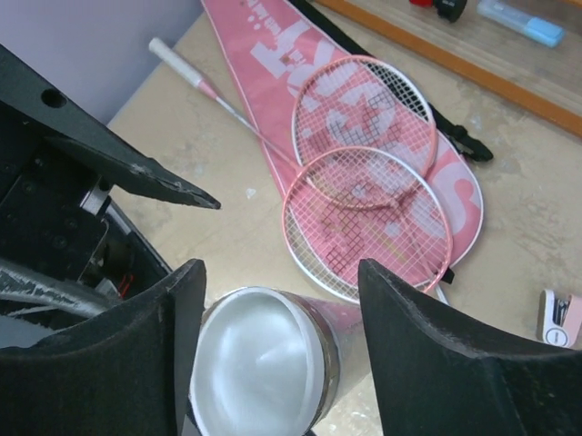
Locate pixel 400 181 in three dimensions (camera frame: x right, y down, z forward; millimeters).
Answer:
(148, -50, 536)

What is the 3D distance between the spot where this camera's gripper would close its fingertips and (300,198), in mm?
436

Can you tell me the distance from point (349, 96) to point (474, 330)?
0.562 m

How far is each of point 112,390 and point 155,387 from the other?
0.023 m

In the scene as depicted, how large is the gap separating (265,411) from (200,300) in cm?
5.8

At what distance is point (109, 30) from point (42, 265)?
2.135 ft

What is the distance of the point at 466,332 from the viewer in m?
0.078

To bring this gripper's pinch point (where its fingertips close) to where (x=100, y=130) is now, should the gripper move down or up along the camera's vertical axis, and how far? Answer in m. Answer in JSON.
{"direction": "up", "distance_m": 0.055}

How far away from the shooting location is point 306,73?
0.634 meters

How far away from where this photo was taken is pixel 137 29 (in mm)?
731

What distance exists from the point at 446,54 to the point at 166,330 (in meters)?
0.586

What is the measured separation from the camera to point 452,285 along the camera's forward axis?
50.4 centimetres

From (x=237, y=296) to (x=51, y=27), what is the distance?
26.61 inches

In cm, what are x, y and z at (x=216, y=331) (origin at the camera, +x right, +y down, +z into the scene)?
(-3.3, 5.0, 17.5)

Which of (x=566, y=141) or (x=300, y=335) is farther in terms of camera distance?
(x=566, y=141)

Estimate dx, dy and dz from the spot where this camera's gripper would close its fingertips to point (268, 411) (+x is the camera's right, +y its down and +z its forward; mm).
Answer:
(-5, 60, 6)

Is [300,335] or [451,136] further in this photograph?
[451,136]

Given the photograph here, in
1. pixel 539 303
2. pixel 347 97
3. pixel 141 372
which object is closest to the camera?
pixel 141 372

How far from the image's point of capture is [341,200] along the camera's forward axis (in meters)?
0.559

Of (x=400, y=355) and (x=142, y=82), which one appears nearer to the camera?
(x=400, y=355)

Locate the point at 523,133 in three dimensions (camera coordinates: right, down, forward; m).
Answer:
(0.305, -0.110, 0.521)

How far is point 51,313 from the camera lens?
185 millimetres

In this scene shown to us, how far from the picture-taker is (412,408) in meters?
0.083

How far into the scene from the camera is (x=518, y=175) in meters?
0.511

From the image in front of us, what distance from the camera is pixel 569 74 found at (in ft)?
1.702

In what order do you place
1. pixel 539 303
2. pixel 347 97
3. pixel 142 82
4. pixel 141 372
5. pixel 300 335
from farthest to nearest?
pixel 142 82, pixel 347 97, pixel 539 303, pixel 300 335, pixel 141 372

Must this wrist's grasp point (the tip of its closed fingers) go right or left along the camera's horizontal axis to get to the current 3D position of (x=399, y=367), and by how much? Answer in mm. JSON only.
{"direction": "right", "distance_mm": 29}
